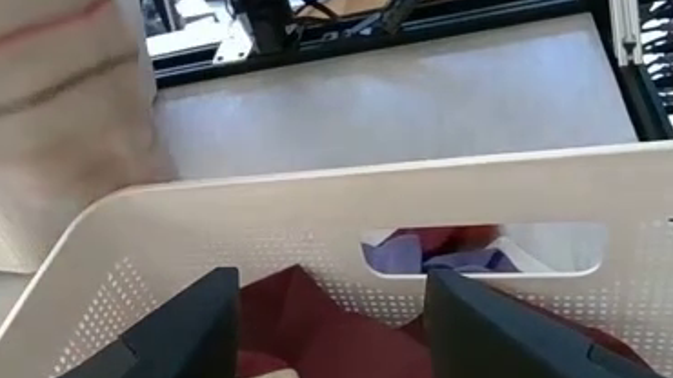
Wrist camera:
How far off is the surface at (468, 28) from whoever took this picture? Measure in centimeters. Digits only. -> 68.1
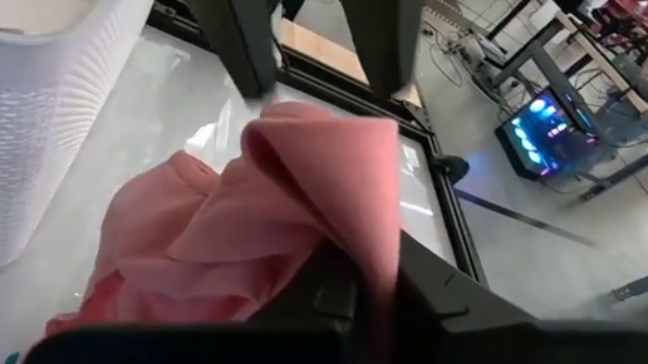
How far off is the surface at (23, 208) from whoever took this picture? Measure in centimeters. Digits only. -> 22.6
